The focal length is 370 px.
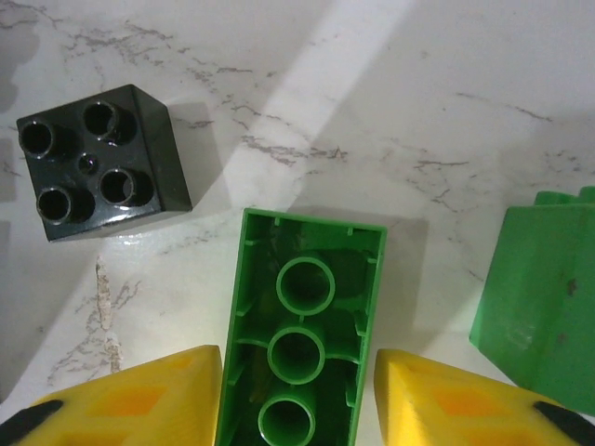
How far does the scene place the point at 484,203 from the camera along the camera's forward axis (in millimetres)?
98

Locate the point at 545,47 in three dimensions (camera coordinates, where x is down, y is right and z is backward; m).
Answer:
(-0.047, 0.065, -0.095)

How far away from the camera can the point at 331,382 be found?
0.310 feet

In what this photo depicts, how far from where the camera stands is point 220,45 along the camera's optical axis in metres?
0.10

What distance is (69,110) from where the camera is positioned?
0.09m

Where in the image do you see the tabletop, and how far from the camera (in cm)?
(390, 111), 9.9 cm

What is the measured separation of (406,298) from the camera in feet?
0.33

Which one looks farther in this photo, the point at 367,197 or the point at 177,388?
the point at 367,197

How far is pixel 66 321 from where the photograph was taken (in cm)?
11.0

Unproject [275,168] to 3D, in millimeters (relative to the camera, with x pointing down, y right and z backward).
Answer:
(-16, -6, -103)

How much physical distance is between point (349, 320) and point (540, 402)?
0.142 ft

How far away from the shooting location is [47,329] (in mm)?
111

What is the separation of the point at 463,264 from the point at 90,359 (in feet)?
0.37

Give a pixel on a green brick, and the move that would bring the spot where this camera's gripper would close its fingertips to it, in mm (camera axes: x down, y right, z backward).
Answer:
[302, 325], offset (-13, 1, 10)

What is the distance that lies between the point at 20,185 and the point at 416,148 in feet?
0.38

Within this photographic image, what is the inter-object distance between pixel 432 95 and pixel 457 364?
0.07m

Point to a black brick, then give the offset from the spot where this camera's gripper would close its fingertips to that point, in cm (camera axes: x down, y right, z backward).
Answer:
(98,163), offset (-5.1, -4.8, 0.7)

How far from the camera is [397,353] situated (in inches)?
3.39

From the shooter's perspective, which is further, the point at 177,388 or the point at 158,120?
the point at 158,120
